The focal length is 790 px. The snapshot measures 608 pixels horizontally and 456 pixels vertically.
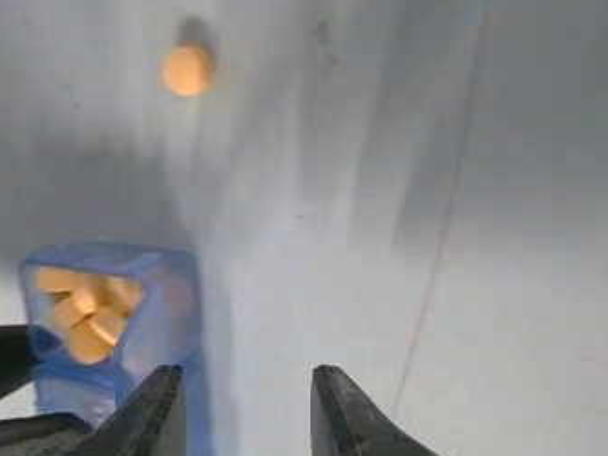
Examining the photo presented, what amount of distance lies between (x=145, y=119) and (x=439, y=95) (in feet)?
0.225

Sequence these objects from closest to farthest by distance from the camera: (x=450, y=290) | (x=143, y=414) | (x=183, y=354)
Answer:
1. (x=143, y=414)
2. (x=450, y=290)
3. (x=183, y=354)

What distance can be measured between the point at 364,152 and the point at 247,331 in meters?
0.053

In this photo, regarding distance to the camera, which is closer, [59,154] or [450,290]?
[450,290]

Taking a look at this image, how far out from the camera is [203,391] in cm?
19.4

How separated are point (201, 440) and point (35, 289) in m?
0.056

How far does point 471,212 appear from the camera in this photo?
0.502 feet

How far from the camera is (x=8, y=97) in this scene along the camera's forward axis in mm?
198

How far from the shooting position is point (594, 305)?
0.483 feet

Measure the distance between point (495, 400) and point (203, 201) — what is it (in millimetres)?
77

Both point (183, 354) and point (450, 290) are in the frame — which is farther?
point (183, 354)

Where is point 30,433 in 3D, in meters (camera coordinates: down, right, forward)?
(0.046, -0.062, 0.169)

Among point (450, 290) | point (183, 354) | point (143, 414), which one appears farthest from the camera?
point (183, 354)

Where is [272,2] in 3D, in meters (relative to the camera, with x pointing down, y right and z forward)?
(-0.044, -0.007, 0.160)

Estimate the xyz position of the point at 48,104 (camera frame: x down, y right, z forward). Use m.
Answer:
(-0.030, -0.063, 0.193)

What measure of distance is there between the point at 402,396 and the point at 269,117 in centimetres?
6.6

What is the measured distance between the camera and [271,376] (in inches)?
7.26

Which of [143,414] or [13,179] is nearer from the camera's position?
[143,414]

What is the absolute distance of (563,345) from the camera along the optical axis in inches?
5.98

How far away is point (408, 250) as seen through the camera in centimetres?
16.1

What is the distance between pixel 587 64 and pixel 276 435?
0.107 metres

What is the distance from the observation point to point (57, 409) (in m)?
0.183

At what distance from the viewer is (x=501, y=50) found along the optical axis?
0.470 ft
